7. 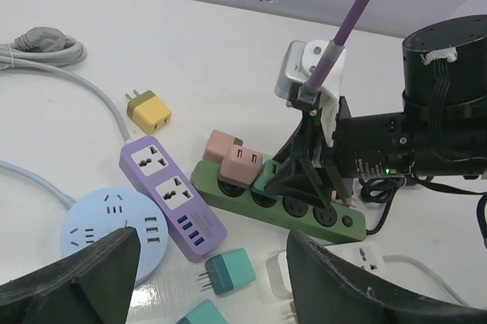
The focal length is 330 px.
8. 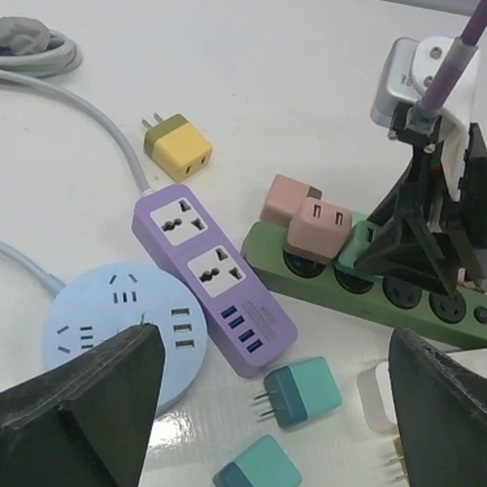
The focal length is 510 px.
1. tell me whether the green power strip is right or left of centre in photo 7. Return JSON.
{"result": "right"}
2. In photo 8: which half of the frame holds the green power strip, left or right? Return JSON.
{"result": "right"}
